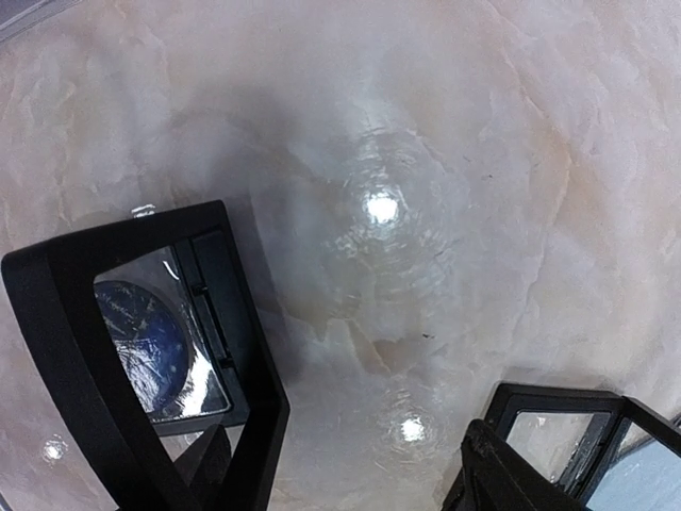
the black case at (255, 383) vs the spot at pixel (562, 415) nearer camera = the black case at (255, 383)
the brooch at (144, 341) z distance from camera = 4 inches
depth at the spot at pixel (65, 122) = 4 inches
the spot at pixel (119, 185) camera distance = 4 inches
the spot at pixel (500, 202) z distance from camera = 5 inches
